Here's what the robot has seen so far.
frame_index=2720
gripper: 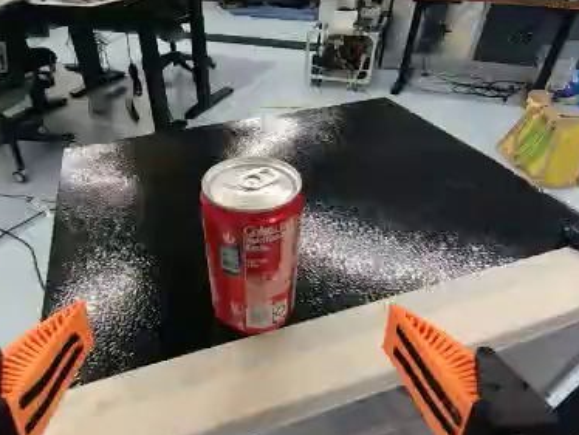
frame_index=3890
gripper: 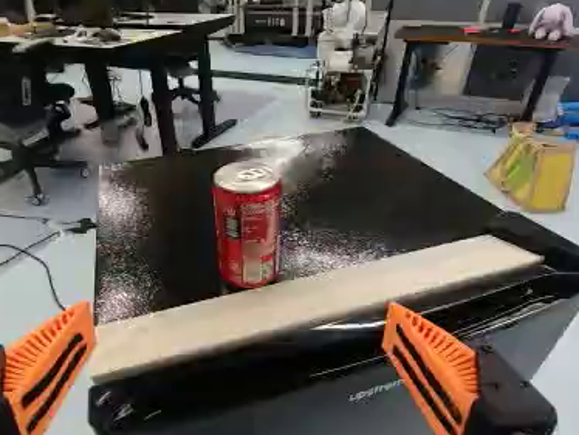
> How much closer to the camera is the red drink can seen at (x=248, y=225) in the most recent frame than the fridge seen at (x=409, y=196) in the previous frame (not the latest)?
6.5 centimeters
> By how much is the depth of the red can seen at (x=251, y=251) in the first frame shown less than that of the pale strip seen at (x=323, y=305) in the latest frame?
12.5 centimeters
